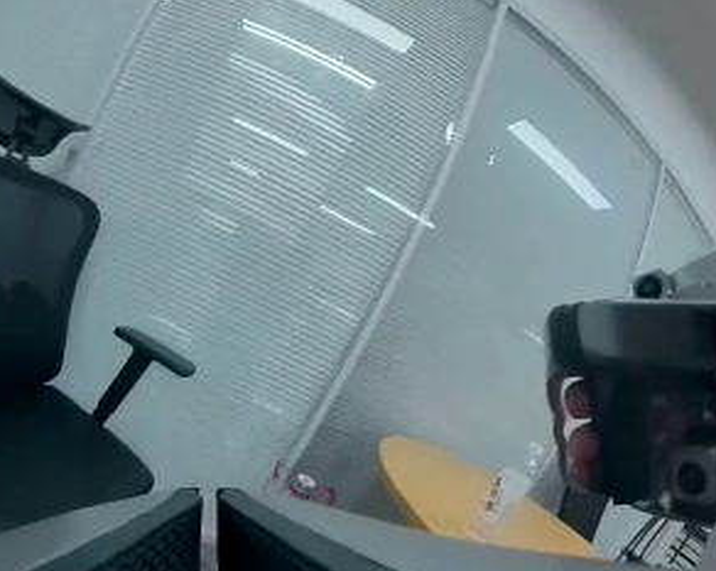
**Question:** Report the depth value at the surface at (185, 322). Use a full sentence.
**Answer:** Relative to the camera, the surface at (185, 322) sits at a depth of 1.083 metres.

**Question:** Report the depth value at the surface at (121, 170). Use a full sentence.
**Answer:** Relative to the camera, the surface at (121, 170) sits at a depth of 0.968 metres.

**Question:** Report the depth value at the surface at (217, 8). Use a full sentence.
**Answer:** Relative to the camera, the surface at (217, 8) sits at a depth of 1.030 metres.

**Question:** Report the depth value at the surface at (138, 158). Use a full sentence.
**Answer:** Relative to the camera, the surface at (138, 158) sits at a depth of 0.985 metres.

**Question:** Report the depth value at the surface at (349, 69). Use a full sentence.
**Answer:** Relative to the camera, the surface at (349, 69) sits at a depth of 1.191 metres.

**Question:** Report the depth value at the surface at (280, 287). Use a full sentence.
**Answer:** Relative to the camera, the surface at (280, 287) sits at a depth of 1.174 metres.

